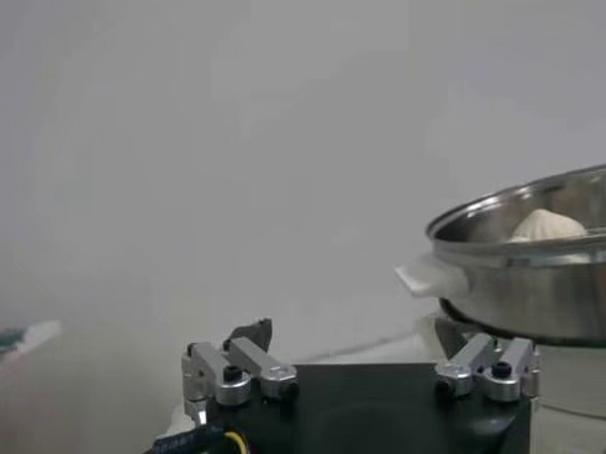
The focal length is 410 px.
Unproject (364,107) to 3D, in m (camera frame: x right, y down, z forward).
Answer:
(0.097, -0.185, 0.628)

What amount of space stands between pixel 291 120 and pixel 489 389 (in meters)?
0.548

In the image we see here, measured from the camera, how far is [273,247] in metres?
0.667

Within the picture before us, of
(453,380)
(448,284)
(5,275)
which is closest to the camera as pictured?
(453,380)

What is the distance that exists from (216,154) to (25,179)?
0.999ft

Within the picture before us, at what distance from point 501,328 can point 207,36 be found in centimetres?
57.0

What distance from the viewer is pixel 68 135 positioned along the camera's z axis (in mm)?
655

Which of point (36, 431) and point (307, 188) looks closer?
point (307, 188)

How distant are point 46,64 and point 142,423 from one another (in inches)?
23.67

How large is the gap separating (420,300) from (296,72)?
16.45 inches

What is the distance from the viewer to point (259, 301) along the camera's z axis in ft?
2.232

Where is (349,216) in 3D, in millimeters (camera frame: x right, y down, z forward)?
(77, -17, 654)

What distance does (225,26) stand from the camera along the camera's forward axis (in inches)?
24.37

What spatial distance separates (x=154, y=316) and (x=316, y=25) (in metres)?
0.531

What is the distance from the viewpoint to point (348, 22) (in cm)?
60.9

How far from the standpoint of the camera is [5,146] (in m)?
0.662

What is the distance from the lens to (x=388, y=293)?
2.197ft

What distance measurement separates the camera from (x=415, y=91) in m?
0.620

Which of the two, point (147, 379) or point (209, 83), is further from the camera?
point (147, 379)

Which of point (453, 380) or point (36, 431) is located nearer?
point (453, 380)

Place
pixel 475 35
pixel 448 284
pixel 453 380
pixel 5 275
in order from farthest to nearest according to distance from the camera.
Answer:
pixel 5 275, pixel 475 35, pixel 448 284, pixel 453 380

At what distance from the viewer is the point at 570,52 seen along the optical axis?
60.6cm

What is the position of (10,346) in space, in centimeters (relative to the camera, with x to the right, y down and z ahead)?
(-33.8, 13.8, 49.1)
